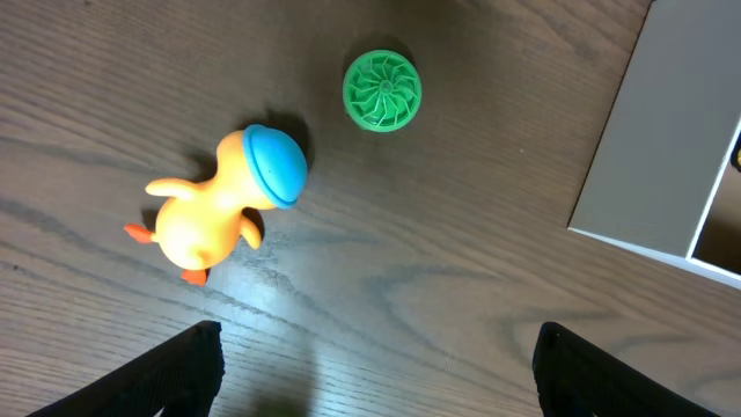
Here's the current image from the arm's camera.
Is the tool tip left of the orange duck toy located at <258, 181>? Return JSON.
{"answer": false}
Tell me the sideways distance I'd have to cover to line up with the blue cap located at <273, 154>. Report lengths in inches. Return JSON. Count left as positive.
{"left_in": 2.2}
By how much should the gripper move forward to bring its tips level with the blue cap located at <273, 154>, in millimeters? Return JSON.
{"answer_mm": 137}
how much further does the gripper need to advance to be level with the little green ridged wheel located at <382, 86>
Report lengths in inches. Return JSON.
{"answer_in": 7.0}
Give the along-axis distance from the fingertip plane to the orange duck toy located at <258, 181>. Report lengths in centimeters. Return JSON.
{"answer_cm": 12.7}
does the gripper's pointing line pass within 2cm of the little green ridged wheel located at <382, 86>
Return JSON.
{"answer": false}
